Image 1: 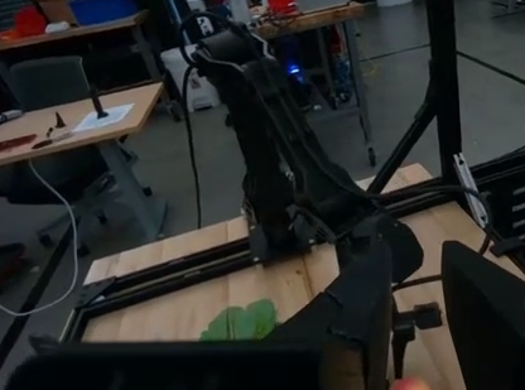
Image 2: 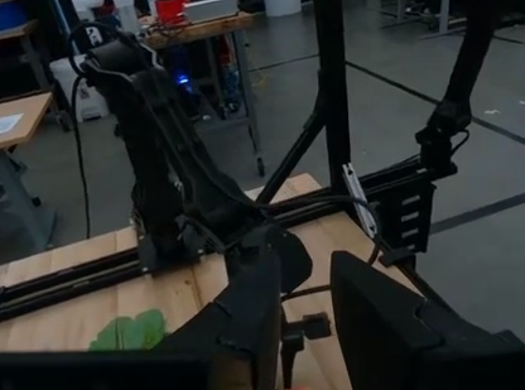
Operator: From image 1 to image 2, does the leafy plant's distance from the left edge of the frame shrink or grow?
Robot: shrink
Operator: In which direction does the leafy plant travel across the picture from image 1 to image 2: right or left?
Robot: left
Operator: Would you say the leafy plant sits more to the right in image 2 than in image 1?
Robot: no
